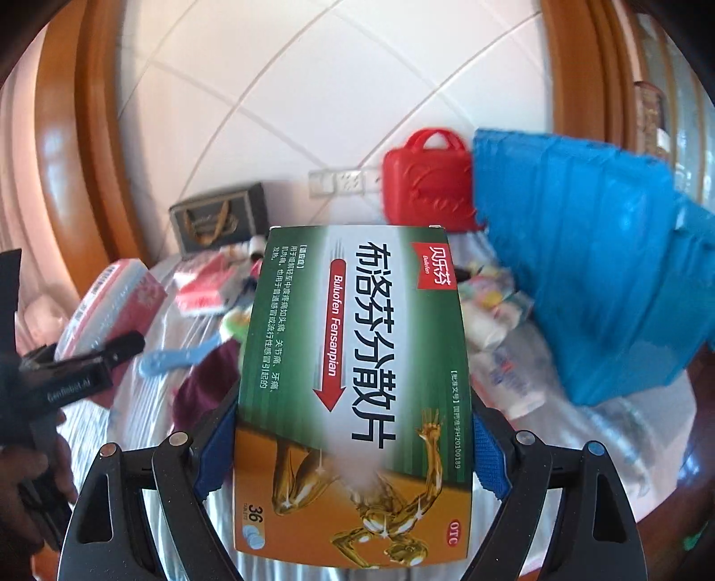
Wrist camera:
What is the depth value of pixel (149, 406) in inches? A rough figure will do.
12 inches.
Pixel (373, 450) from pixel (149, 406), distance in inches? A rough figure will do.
16 inches.
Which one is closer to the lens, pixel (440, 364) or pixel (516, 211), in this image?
Pixel (440, 364).
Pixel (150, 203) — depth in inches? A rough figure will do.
28 inches.
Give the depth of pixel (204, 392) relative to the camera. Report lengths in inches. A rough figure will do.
11 inches.
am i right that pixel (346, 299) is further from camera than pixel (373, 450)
Yes.
